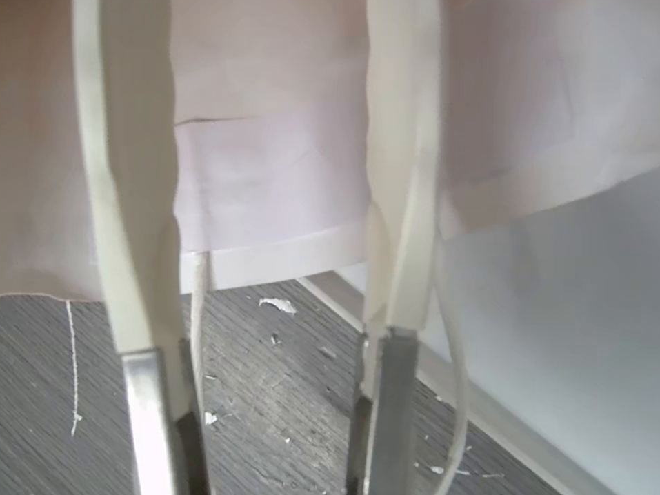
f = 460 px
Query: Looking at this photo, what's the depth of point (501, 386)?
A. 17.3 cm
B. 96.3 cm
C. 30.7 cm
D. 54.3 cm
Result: A
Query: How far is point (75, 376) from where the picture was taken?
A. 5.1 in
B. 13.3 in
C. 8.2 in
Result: C
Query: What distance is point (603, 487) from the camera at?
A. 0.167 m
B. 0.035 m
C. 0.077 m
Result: A
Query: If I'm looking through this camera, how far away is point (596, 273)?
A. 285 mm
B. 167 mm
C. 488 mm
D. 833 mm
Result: B
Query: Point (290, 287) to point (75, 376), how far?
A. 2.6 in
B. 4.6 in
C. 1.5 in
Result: B
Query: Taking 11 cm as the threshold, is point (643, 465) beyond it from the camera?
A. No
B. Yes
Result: B
